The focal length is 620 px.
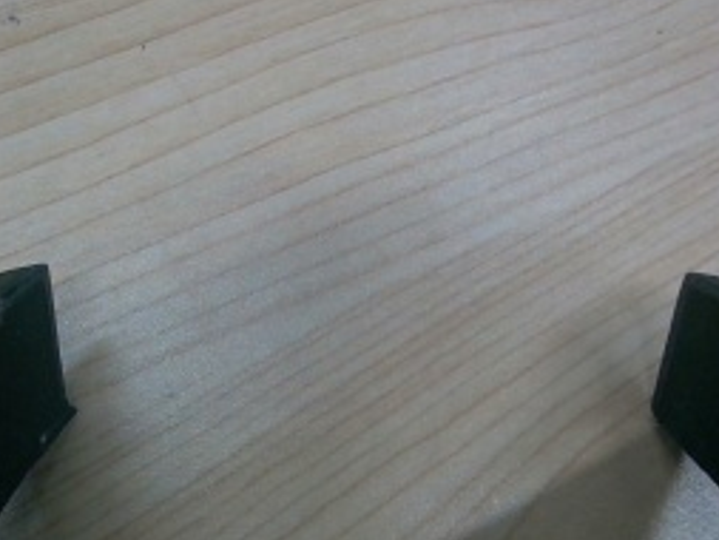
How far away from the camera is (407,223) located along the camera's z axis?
0.110m

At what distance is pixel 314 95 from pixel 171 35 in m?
0.033

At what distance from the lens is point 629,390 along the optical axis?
101 millimetres

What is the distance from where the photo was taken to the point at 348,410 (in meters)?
0.095

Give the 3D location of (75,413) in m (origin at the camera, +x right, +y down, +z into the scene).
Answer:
(-0.044, 0.022, 0.090)

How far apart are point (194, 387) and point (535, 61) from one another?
9.2 centimetres

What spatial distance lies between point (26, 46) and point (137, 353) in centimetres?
7.2

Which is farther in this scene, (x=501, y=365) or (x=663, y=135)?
(x=663, y=135)

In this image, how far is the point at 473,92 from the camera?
0.123m

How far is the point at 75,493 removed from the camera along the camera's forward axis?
0.086m

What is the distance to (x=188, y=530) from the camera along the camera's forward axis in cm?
8.5

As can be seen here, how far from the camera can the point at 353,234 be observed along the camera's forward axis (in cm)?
10.8

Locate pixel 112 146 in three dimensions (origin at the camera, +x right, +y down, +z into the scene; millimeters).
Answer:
(-46, -23, 111)

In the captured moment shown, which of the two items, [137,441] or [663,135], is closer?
[137,441]

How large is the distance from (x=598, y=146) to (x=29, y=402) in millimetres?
106

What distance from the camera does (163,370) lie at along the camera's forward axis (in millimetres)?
95

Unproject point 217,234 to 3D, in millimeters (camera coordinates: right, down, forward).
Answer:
(-25, -6, 105)

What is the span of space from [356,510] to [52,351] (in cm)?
4.8

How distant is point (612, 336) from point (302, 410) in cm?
5.2

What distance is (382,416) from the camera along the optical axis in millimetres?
95

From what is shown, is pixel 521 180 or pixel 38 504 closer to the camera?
pixel 38 504
